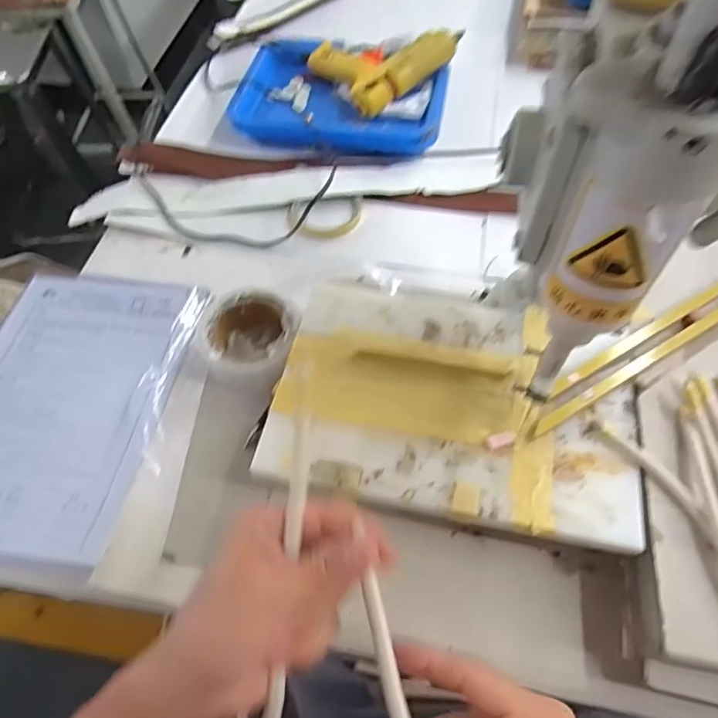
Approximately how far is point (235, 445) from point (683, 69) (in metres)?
0.426

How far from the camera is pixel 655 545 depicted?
374 millimetres

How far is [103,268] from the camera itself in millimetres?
626

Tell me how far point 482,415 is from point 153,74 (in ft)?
6.019

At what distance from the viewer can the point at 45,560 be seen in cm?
44.9

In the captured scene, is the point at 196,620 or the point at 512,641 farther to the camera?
the point at 512,641

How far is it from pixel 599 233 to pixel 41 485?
1.640 feet

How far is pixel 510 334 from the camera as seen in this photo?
0.472 m

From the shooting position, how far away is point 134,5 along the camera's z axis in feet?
5.299

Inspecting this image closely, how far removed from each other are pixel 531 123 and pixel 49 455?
1.621 ft

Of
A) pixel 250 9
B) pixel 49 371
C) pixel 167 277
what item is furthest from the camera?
pixel 250 9

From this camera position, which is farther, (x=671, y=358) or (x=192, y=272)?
(x=192, y=272)

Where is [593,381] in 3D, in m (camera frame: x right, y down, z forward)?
(0.197, 0.019, 0.438)

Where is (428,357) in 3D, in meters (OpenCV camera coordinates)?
(0.062, -0.002, 0.465)

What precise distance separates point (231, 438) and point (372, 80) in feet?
1.654

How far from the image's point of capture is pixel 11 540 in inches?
17.88

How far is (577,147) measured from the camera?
241mm

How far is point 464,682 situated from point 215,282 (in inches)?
18.76

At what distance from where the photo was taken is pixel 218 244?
2.064 ft

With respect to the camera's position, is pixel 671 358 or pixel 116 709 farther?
pixel 671 358

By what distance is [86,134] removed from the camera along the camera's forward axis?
1.664m

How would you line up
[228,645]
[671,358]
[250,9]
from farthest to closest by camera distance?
[250,9], [671,358], [228,645]

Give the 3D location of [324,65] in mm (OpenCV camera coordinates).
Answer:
(-49, -418, 741)
